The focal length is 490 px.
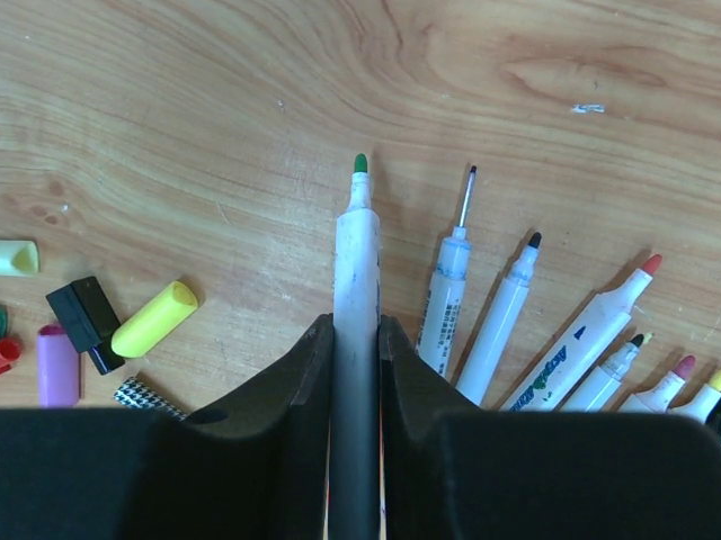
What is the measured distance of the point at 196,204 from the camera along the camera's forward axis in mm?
166

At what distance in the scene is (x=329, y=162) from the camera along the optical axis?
0.518 feet

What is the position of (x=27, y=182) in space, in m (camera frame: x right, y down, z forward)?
(-0.117, -0.031, 0.173)

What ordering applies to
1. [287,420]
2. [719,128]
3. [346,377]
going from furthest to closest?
[719,128], [346,377], [287,420]

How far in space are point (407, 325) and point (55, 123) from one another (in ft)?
0.454

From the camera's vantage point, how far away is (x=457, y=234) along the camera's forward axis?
0.495 feet

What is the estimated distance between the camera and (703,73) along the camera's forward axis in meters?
0.139

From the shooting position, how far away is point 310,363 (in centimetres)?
10.5

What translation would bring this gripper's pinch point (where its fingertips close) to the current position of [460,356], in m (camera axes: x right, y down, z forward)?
(0.034, 0.010, 0.013)

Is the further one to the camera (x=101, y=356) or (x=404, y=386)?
(x=101, y=356)

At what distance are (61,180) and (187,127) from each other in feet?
0.165

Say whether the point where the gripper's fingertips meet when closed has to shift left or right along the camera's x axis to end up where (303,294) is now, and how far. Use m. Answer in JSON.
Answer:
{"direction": "left", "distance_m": 0.019}

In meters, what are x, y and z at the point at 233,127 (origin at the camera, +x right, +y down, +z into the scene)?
(-0.041, -0.047, 0.160)

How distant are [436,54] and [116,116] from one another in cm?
10.8

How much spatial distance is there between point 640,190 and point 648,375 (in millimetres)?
61

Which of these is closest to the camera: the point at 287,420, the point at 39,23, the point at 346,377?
the point at 287,420

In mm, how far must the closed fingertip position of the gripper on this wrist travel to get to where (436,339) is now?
26

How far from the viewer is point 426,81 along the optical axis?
0.490 ft

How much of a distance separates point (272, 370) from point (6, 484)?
7.1 cm

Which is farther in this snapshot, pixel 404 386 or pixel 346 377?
pixel 346 377

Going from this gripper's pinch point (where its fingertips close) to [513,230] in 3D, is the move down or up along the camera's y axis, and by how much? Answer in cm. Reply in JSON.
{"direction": "up", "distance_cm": 3.1}

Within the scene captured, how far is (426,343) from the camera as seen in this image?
0.157 meters

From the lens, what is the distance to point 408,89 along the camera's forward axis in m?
0.151

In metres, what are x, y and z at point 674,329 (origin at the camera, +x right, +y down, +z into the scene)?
(0.103, 0.019, 0.153)

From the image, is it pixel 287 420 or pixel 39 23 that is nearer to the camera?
pixel 287 420

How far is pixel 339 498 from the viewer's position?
0.109 meters
